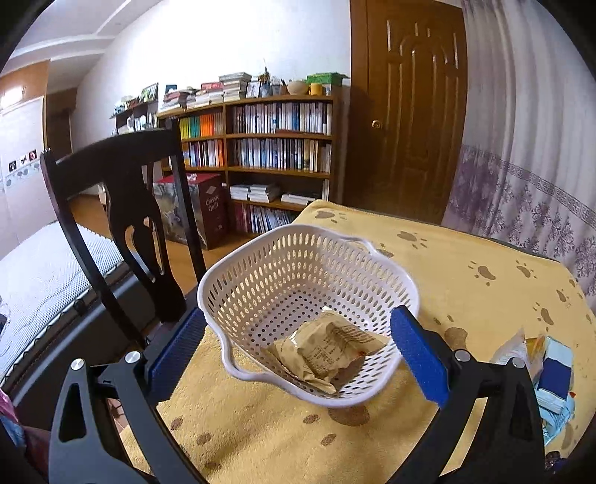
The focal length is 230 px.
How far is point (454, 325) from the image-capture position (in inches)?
8.94

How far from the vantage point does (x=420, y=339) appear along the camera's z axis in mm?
76

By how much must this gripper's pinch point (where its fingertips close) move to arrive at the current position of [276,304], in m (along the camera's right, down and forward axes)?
(-0.021, 0.033, 0.117)

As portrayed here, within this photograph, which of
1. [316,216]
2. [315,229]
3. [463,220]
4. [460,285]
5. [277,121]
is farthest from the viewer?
[277,121]

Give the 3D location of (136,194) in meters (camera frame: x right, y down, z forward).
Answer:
(-0.389, -0.120, 0.454)

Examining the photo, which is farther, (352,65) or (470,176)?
(352,65)

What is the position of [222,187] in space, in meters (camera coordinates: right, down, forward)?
(-0.573, -0.441, 1.706)

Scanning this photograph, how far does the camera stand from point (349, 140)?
1479mm

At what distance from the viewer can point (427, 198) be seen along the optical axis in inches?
57.65

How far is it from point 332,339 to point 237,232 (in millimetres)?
1838

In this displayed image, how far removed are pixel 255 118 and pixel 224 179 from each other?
543mm

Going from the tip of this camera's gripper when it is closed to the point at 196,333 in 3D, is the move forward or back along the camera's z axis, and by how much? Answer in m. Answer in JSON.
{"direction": "back", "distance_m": 0.035}

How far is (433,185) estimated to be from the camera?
1.406m

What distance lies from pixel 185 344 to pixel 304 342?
102mm

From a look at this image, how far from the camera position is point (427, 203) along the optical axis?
1.481 metres

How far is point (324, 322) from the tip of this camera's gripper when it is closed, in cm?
6.0

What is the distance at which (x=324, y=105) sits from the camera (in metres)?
1.262

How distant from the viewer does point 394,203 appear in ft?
5.181

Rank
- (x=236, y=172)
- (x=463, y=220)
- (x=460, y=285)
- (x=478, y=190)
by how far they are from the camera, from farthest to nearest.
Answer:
1. (x=236, y=172)
2. (x=463, y=220)
3. (x=478, y=190)
4. (x=460, y=285)

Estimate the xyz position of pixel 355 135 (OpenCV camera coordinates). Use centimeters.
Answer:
(41.9, -76.2, 144.4)

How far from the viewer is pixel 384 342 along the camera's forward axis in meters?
0.176

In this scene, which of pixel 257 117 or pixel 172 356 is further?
pixel 257 117

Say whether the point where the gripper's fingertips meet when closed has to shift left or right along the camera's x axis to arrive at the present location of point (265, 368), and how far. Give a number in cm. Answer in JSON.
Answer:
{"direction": "left", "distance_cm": 1.8}

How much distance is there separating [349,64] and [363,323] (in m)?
1.670

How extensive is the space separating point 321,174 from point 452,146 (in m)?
0.976

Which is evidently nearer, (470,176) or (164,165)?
(470,176)

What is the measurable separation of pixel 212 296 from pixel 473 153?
146.3 centimetres
